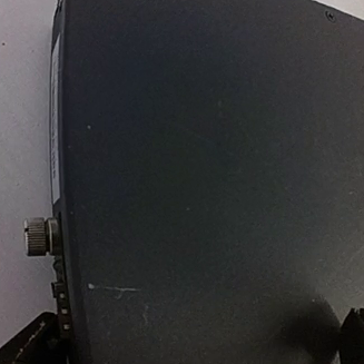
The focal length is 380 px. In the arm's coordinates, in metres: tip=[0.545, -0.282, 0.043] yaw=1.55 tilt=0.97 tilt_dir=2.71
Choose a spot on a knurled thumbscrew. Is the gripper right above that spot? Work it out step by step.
Knurled thumbscrew: at (38, 235)
Going straight down, the gripper lands at: (203, 337)
Offset right in the picture: about -0.045 m
Offset up in the picture: about 0.024 m
Picture right, in the arm's axes = (cos(yaw), sin(yaw)) = (cos(1.55), sin(1.55)) = (0.021, 1.000)
Picture up, in the arm's axes = (-sin(yaw), cos(yaw)) = (-1.000, 0.021)
Move = offset right * picture right + offset up * picture up = -0.045 * (0.021, 1.000) + 0.024 * (-1.000, 0.021) = (-0.025, -0.044) m
Target = tip + move = (0.545, -0.282) + (-0.025, -0.044) = (0.520, -0.326) m
Distance to move = sqrt((-0.025)^2 + (-0.044)^2) = 0.051 m
Lined up (within 0.02 m)? 0.051 >= 0.02, so no
